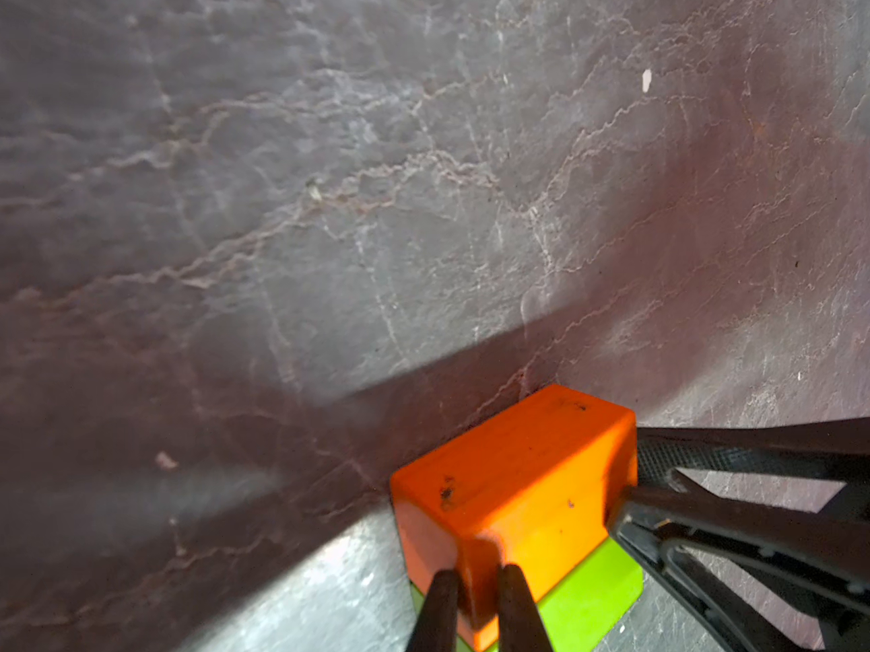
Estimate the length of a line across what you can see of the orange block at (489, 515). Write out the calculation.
Real size ≈ 6.6 cm
Endpoints: (414, 585), (612, 403)
Apparent size = sqrt((612 - 414)^2 + (585 - 403)^2) = 269 px
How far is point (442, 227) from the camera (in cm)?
11.2
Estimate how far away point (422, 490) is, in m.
0.10
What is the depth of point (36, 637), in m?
0.07
